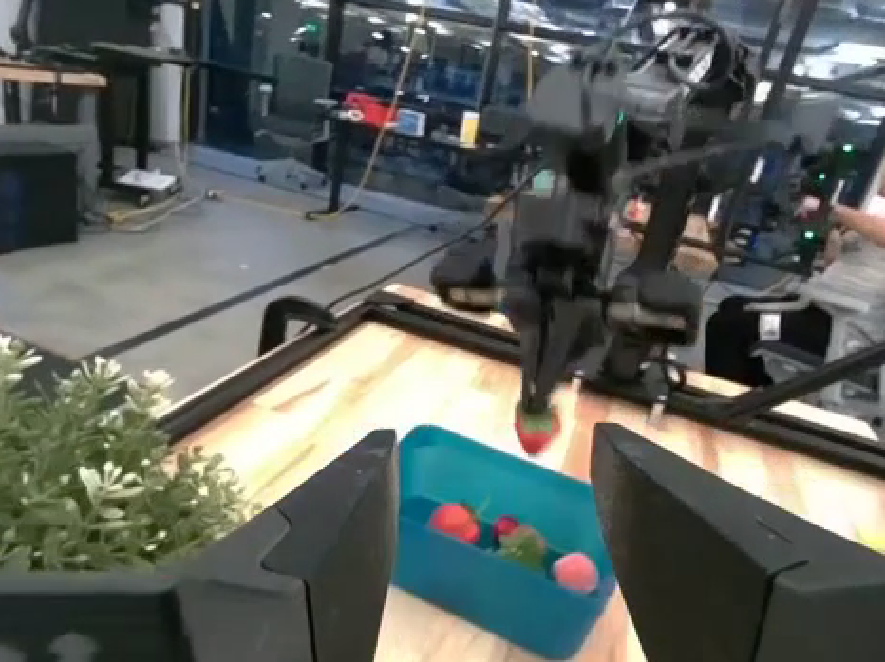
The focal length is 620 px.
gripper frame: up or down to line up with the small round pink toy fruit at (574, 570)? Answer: down
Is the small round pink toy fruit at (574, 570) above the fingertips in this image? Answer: no
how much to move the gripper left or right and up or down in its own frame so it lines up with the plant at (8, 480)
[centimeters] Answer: left: 14.0 centimeters; down: 4.6 centimeters
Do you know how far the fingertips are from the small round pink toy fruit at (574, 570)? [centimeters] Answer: approx. 38.6 centimeters
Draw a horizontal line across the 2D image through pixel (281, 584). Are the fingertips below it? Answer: no
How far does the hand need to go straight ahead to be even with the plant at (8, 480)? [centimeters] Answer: approx. 6.3 centimeters
